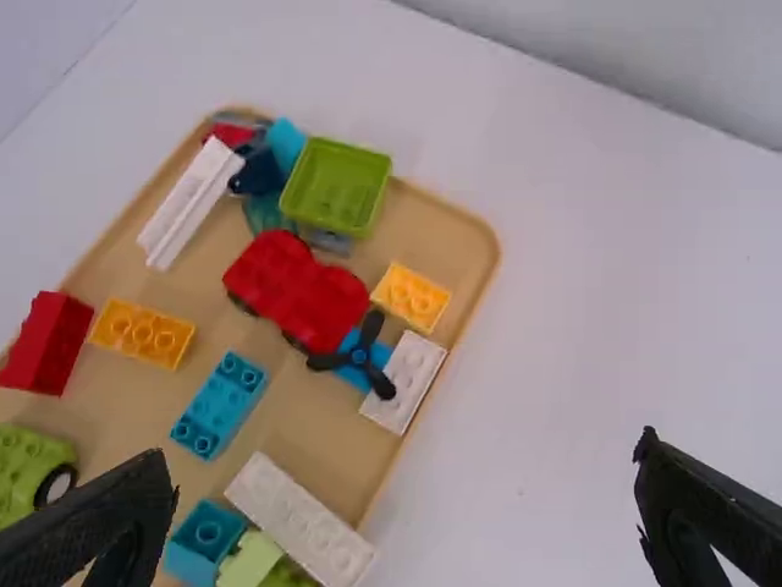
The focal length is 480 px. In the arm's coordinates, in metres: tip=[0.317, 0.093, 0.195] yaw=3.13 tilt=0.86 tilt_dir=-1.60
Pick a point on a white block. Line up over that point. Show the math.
White block: pixel (405, 382)
Spot straight below the gripper: (395, 492)
Gap right in the picture ≈ 0.006 m
Gap up in the picture ≈ 0.068 m
Picture right, in the arm's axes = (cos(yaw), sin(yaw)) = (cos(3.13), sin(3.13)) = (-1.000, 0.012)
Picture up, in the arm's axes = (-sin(yaw), cos(yaw)) = (-0.012, -1.000)
Move = gap right · picture right + gap up · picture up = 0.006 · (-1.000, 0.012) + 0.068 · (-0.012, -1.000) = (-0.007, -0.068) m
Target = tip + move = (0.317, 0.093) + (-0.007, -0.068) = (0.310, 0.025) m
Length of the move = √((-0.007)² + (-0.068)²) = 0.068 m
Already lined up (within 0.02 m)? 0.068 ≥ 0.02, so no
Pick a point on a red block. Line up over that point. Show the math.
Red block: pixel (47, 344)
Spot straight below the gripper: (395, 492)
Gap right in the picture ≈ -0.223 m
Gap up in the picture ≈ 0.087 m
Picture right, in the arm's axes = (cos(yaw), sin(yaw)) = (cos(3.13), sin(3.13)) = (-1.000, 0.012)
Picture up, in the arm's axes = (-sin(yaw), cos(yaw)) = (-0.012, -1.000)
Move = gap right · picture right + gap up · picture up = -0.223 · (-1.000, 0.012) + 0.087 · (-0.012, -1.000) = (0.222, -0.090) m
Target = tip + move = (0.317, 0.093) + (0.222, -0.090) = (0.539, 0.003) m
Length of the move = √(0.222² + (-0.090)²) = 0.240 m
Already lined up (within 0.02 m)? 0.240 ≥ 0.02, so no
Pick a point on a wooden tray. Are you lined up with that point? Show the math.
Wooden tray: pixel (458, 232)
Spot straight below the gripper: (395, 492)
Gap right in the picture ≈ 0.049 m
Gap up in the picture ≈ 0.184 m
Picture right, in the arm's axes = (cos(yaw), sin(yaw)) = (cos(3.13), sin(3.13)) = (-1.000, 0.012)
Picture up, in the arm's axes = (-sin(yaw), cos(yaw)) = (-0.012, -1.000)
Move = gap right · picture right + gap up · picture up = 0.049 · (-1.000, 0.012) + 0.184 · (-0.012, -1.000) = (-0.051, -0.183) m
Target = tip + move = (0.317, 0.093) + (-0.051, -0.183) = (0.266, -0.090) m
Length of the move = √((-0.051)² + (-0.183)²) = 0.190 m
Lined up (within 0.02 m)? 0.190 ≥ 0.02, so no
